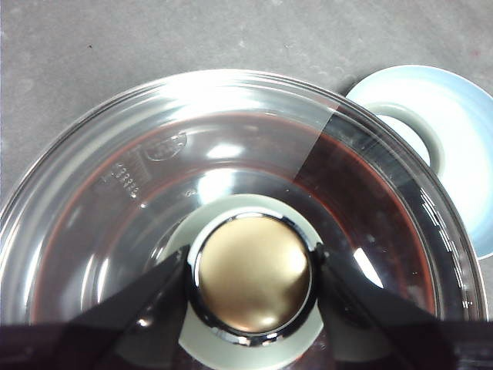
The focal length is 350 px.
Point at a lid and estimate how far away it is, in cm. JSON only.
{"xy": [180, 142], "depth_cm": 20.8}
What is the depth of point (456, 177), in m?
0.362
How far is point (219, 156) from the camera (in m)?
0.217
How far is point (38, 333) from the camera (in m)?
0.056
